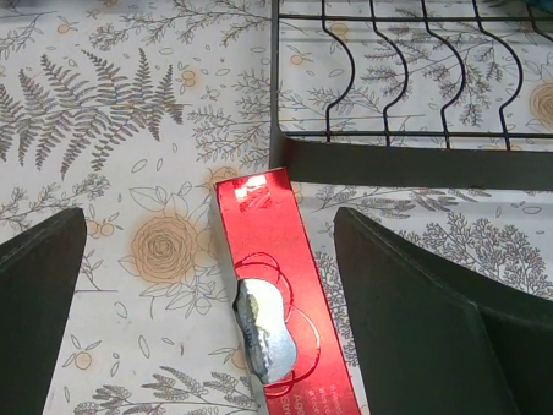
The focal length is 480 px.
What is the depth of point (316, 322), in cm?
22.7
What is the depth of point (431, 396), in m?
0.08
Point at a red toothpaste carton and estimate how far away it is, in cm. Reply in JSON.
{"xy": [307, 404], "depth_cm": 21.2}
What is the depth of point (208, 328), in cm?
27.2
